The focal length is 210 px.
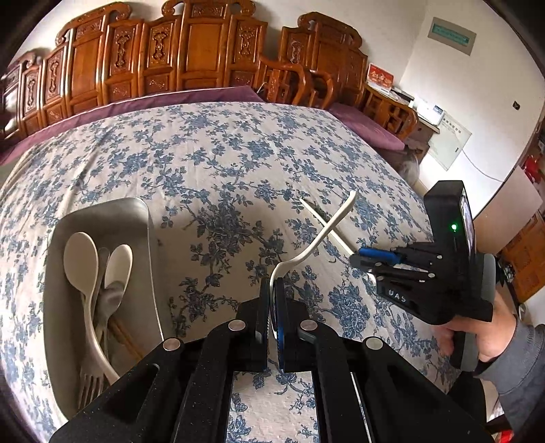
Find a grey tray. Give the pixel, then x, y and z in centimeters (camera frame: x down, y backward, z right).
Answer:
(143,245), at (1.6, -20.5, -14.6)

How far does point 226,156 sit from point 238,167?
3.6 centimetres

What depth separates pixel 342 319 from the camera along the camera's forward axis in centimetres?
20.5

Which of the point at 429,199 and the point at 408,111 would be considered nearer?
the point at 429,199

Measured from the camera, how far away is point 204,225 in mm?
243

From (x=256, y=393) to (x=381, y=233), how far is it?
28.4cm

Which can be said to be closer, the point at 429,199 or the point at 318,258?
the point at 429,199

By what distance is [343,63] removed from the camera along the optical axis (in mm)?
1050

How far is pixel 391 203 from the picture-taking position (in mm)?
364

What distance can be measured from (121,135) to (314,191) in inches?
16.77

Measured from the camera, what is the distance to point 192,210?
253mm

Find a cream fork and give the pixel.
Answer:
(316,238)

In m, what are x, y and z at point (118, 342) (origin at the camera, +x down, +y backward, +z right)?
(0.104, -0.136, -0.145)

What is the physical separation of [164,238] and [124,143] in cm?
27.0

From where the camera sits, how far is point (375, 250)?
0.237 metres

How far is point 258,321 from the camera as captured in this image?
8.4 cm

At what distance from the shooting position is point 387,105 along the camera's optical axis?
1053 millimetres

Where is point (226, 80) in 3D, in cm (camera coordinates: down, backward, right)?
(-85.4, -94.0, -26.1)

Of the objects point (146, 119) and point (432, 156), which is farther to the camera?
point (432, 156)
